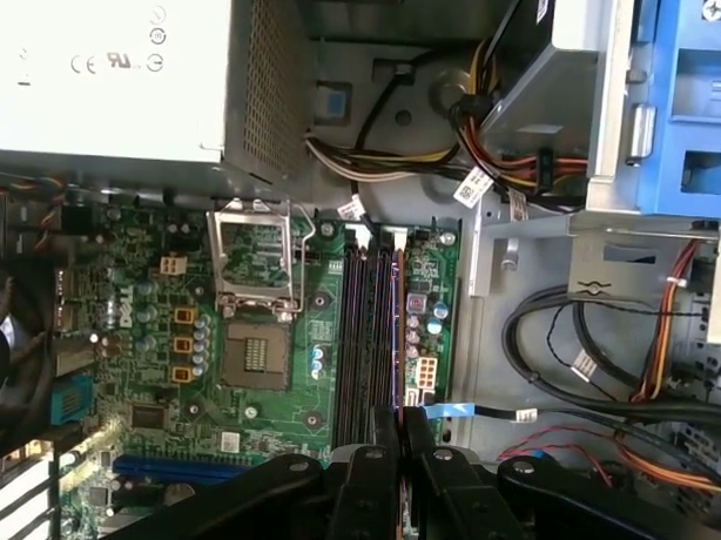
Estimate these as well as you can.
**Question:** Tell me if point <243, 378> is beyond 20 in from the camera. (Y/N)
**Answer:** N

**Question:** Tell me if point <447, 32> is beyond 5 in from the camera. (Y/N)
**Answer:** Y

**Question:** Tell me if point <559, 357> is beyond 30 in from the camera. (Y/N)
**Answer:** N

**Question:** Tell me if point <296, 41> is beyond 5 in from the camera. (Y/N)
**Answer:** Y

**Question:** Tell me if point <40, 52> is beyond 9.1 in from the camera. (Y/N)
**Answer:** N

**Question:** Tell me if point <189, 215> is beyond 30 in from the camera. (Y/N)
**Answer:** N

